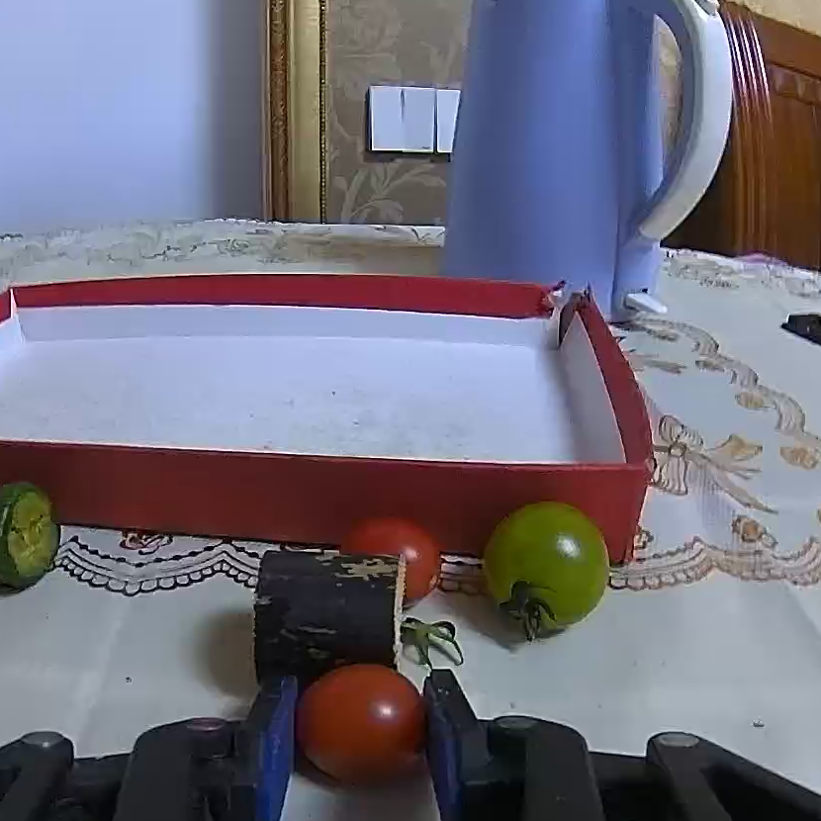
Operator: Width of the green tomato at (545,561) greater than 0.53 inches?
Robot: Yes.
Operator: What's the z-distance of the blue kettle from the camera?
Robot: Estimated at 15.5 inches.
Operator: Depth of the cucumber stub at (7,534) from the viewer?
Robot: The depth is 7.7 inches.
